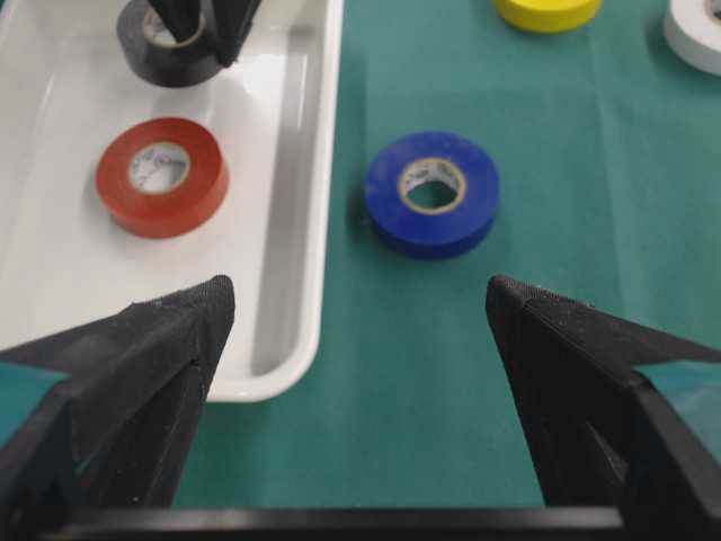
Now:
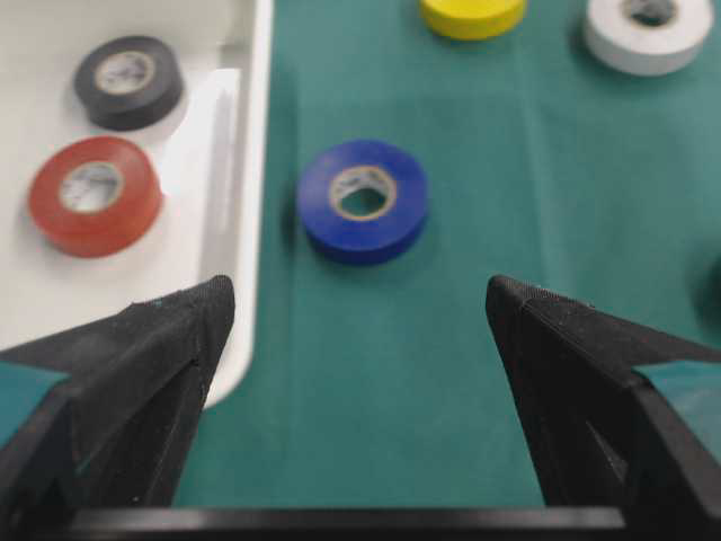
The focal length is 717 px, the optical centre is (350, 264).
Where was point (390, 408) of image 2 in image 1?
[454, 406]
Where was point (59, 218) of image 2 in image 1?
[126, 198]
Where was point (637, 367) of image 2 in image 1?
on the gripper
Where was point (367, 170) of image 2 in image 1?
[437, 163]
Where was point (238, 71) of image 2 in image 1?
[306, 56]
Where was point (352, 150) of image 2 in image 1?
[421, 141]
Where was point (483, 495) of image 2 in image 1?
hidden
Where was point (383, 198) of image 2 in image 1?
[452, 192]
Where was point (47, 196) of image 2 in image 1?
[115, 175]
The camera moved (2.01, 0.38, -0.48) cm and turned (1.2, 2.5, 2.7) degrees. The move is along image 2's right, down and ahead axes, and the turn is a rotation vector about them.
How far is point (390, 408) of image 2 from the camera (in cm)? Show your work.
In image 1: (454, 406)
Lens distortion: small
With the camera's turn undone = (454, 406) rotated by (-1.2, -2.5, -2.7) degrees = (430, 417)
Disparity in x = 430 − 390 = 40 px
Pixels from centre = 430 − 350 = 80 px
Depth = (focal length × move right − pixels from centre × move ahead) ÷ disparity = (717 × 2.01 − 80 × (-0.48)) ÷ 40 = (1441.17 − (-38.4)) ÷ 40 = 1479.57 ÷ 40 = 37.0 cm
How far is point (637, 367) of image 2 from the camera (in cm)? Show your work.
In image 1: it moves with the camera, so can't triangulate
Depth by eye ≈ 10.1 cm
